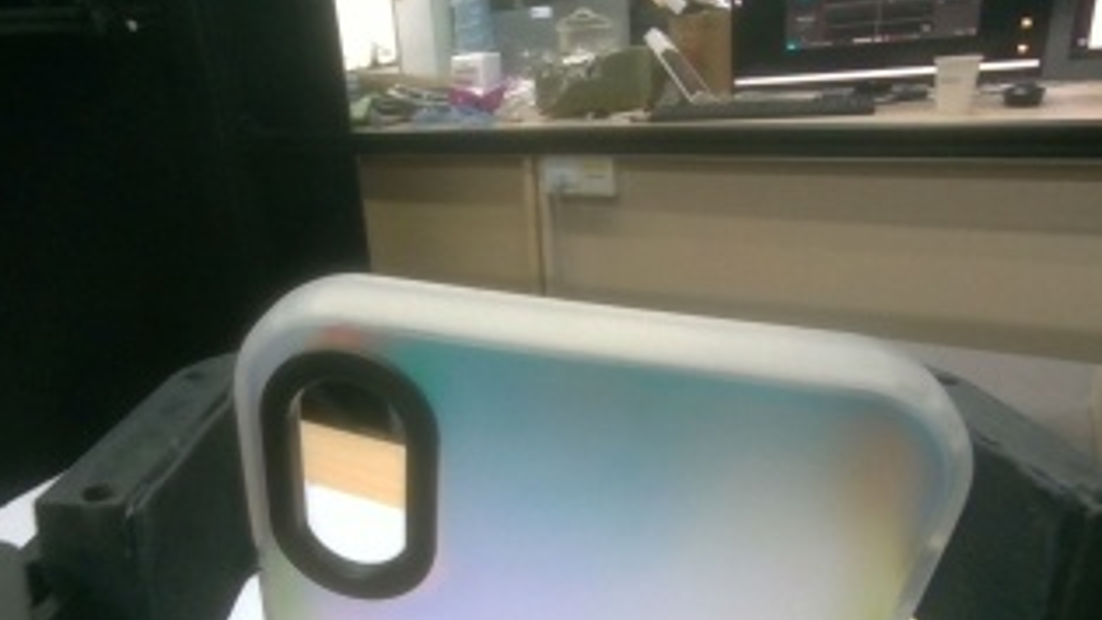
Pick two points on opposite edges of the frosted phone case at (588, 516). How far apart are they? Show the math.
True span ≈ 7.1 cm
Opposite edges: (250, 516), (956, 516)
Apparent span = 956 − 250 = 706 px
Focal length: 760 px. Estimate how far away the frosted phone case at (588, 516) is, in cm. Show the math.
Distance = focal length × true span ÷ apparent span = 760 × 7.1 ÷ 706 = 7.6 cm
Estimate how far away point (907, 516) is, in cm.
7.1
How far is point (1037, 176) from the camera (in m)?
1.25
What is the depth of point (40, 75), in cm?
119.3
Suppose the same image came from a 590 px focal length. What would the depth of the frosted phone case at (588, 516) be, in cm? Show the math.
Distance = focal length × true span ÷ apparent span = 590 × 7.1 ÷ 706 = 5.9 cm
